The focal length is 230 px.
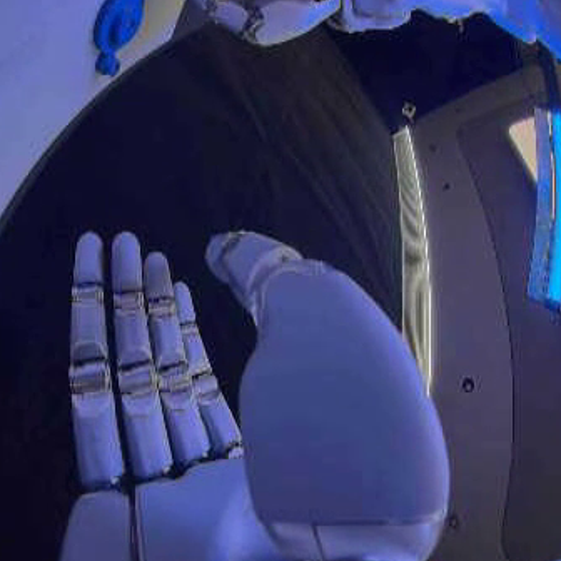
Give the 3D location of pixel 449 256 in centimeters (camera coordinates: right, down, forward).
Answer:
(142.2, -20.8, 163.8)

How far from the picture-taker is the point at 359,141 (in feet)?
5.163

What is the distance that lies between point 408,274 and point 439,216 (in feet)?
1.842

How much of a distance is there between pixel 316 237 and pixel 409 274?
4.259 feet

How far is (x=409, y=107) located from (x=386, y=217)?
1.399m

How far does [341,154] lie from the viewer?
4.173 ft

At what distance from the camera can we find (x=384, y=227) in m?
1.688

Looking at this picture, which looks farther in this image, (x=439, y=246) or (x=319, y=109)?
(x=439, y=246)

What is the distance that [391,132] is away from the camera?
2.491 meters

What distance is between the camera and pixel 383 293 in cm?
150.4

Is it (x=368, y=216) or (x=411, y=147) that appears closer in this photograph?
(x=368, y=216)

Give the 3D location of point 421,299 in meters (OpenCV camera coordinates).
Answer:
(1.169, 0.090, 1.693)

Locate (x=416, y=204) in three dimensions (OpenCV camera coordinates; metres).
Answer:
(1.351, -0.632, 2.035)

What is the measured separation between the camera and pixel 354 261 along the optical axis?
121.1cm

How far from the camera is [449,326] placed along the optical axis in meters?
1.479

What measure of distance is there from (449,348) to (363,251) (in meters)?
0.948

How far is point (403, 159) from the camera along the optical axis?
2.282 metres

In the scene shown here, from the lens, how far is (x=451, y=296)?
1.536 metres

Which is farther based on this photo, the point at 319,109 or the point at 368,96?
the point at 368,96

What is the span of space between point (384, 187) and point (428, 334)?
3.393 ft

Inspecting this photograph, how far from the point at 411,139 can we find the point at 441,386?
84.38 inches
